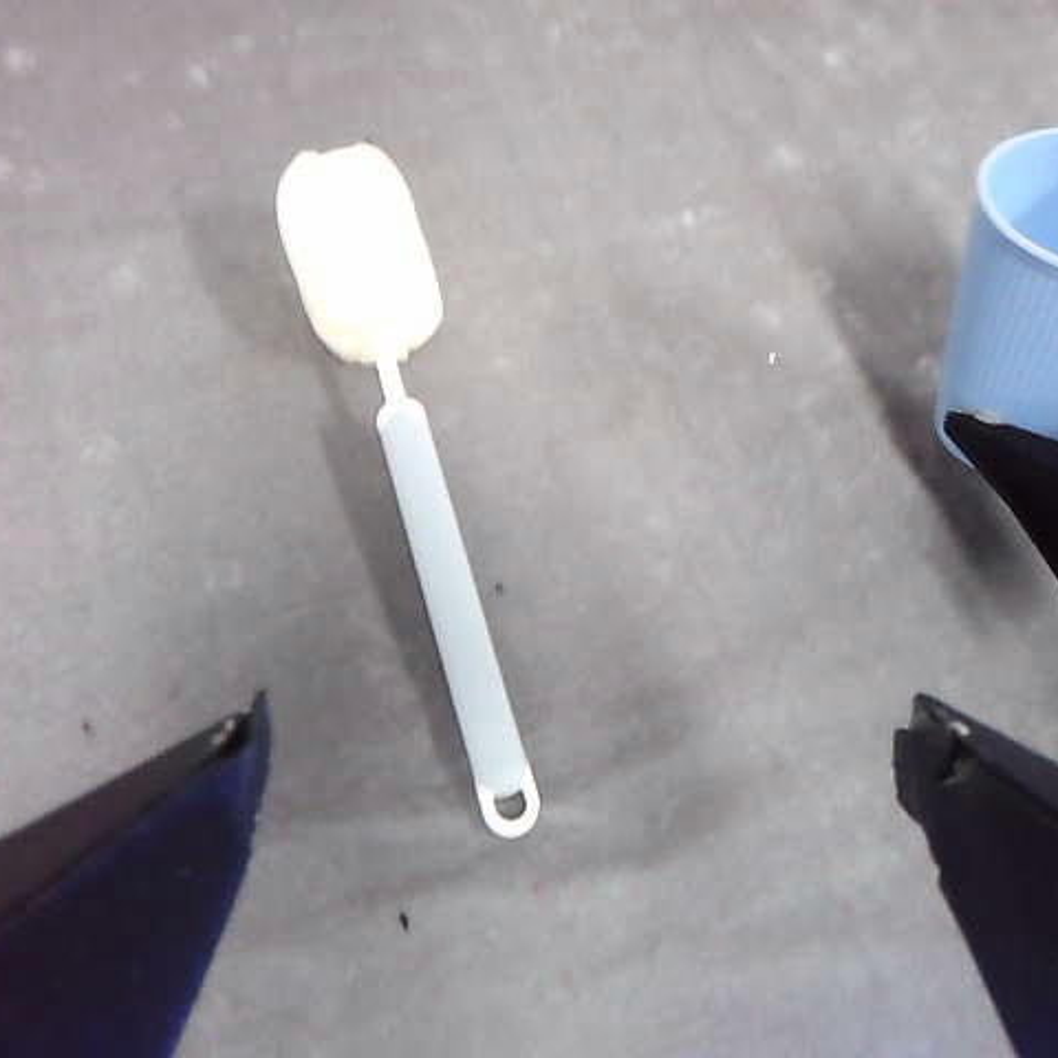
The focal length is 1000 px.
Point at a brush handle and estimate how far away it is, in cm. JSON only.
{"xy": [501, 772], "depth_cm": 33.9}
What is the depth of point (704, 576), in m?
0.394
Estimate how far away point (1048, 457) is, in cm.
34.6
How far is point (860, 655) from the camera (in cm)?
38.7
